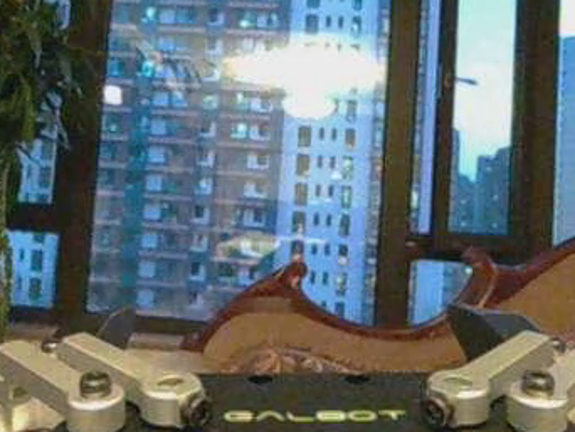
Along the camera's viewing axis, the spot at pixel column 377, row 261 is 2.81 meters out.
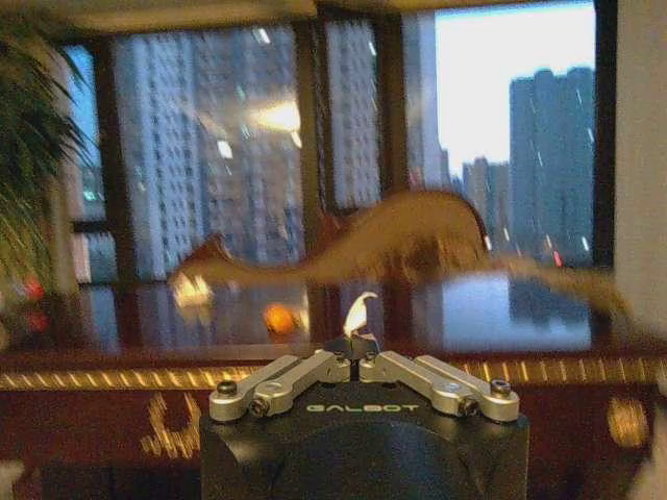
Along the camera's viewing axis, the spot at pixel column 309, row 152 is 2.75 meters out.
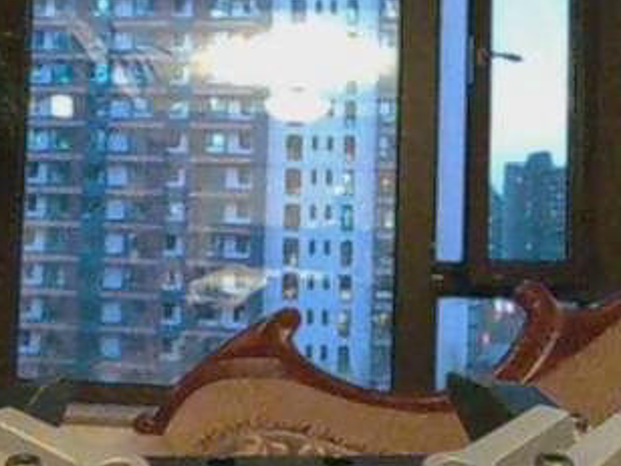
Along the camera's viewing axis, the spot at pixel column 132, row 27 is 2.51 meters out.
